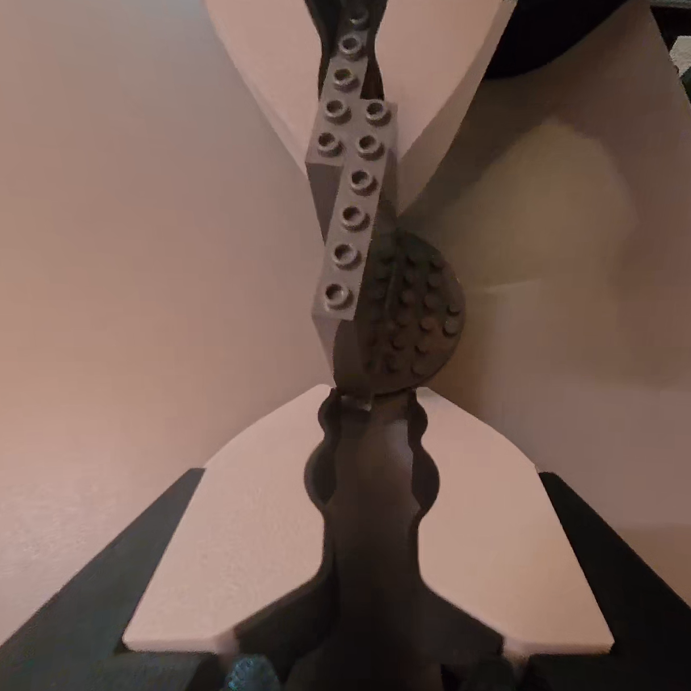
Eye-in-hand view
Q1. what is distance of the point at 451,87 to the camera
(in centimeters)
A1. 10.5 centimeters.

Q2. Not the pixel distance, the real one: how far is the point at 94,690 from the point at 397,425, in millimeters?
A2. 104 millimeters.

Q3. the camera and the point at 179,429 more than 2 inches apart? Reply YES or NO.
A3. YES.

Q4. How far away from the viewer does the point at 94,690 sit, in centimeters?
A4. 5.2 centimeters.

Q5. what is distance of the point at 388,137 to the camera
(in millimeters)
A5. 97 millimeters.

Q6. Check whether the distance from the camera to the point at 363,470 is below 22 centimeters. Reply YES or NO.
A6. YES.

